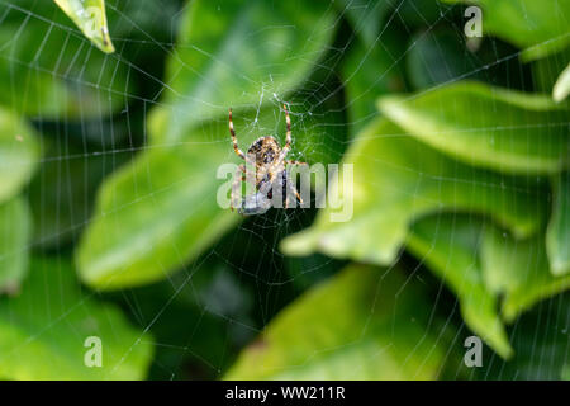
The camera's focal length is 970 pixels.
How wide do my fingers need to spread to hold the sunlit leaf at (174, 201)?

around 33 mm

Guess how far the sunlit leaf at (174, 201) is from the lens.

around 283 mm

gripper aperture needed for the broad green leaf at (411, 196)?

around 37 mm

How far does the broad green leaf at (411, 196) lie from the point of view of this shot?

around 275 mm

